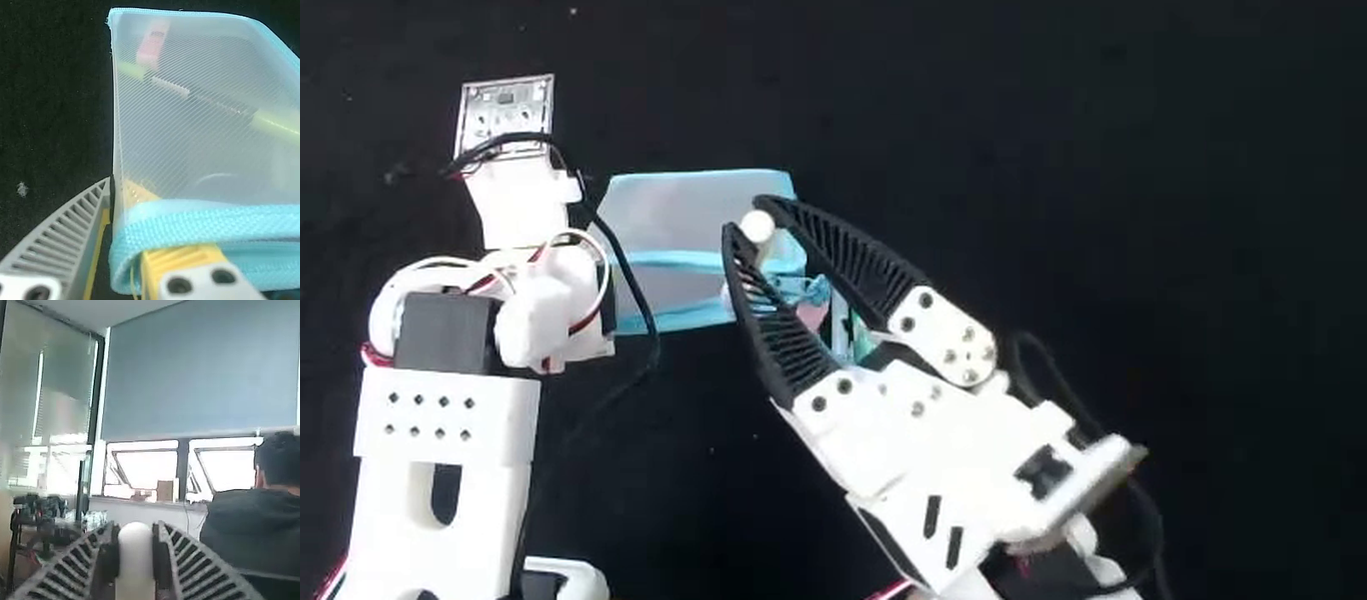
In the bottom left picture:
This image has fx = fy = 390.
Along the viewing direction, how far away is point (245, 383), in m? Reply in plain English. I'd estimate 2.67 meters.
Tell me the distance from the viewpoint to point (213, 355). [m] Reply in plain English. Around 2.88 meters.
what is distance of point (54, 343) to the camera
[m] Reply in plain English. Its depth is about 3.50 meters.
